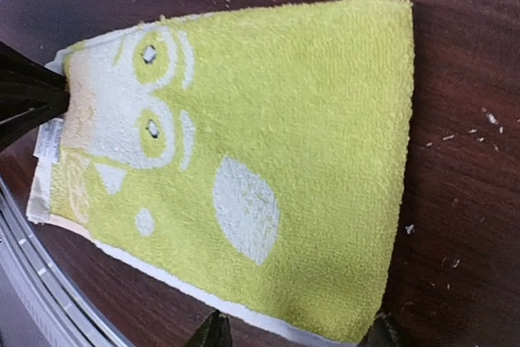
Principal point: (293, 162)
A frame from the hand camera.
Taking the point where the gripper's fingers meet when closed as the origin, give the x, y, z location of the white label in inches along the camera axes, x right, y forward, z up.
[-7.1, 3.2, 2.5]
